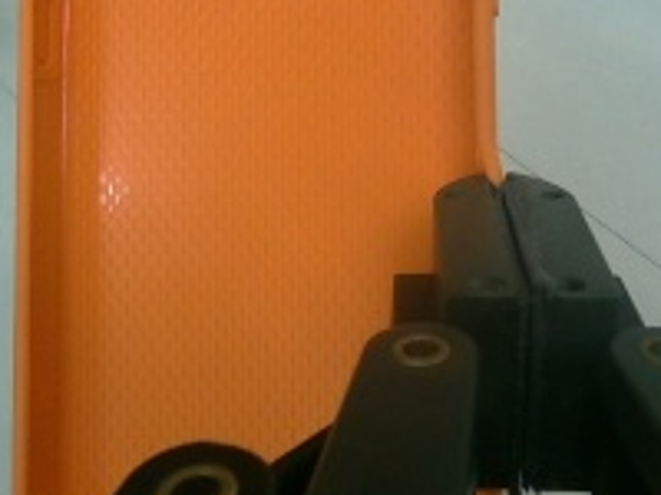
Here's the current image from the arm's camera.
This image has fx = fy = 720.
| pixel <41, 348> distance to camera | 11.0 cm |
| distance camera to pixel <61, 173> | 11.3 cm |
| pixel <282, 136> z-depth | 10.6 cm |
